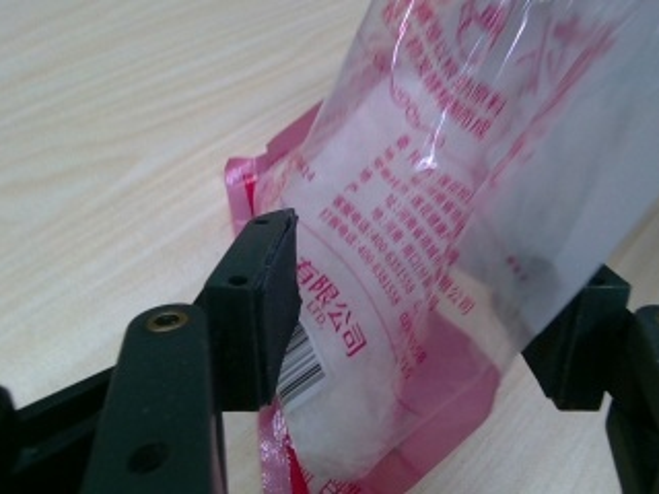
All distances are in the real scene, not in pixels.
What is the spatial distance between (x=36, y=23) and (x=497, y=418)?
31.7cm

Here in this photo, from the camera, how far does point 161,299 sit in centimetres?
17.8

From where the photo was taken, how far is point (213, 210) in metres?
0.204

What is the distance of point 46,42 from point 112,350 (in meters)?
0.195

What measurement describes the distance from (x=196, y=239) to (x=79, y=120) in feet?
0.309

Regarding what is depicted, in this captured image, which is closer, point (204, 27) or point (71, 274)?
point (71, 274)

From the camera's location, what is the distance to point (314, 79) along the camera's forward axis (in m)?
0.265

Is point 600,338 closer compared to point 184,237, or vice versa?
point 600,338

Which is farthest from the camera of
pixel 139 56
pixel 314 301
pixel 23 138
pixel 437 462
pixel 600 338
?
pixel 139 56

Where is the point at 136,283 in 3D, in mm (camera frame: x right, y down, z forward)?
(-74, 14, 181)

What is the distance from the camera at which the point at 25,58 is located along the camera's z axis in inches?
9.86

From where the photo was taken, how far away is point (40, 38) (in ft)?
0.857

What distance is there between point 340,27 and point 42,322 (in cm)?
24.5

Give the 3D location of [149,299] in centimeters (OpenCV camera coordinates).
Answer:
(-6.8, 2.0, 17.7)

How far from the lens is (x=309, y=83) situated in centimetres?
26.2

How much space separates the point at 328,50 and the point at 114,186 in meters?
0.156

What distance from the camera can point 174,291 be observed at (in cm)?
18.0

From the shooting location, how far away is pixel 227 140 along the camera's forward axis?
0.230 m

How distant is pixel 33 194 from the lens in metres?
0.201

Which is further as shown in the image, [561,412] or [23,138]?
[23,138]

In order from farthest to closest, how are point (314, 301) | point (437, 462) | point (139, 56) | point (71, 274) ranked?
1. point (139, 56)
2. point (71, 274)
3. point (437, 462)
4. point (314, 301)

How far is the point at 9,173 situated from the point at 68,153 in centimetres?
2.4

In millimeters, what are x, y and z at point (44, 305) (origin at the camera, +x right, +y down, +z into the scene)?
(-104, 22, 173)
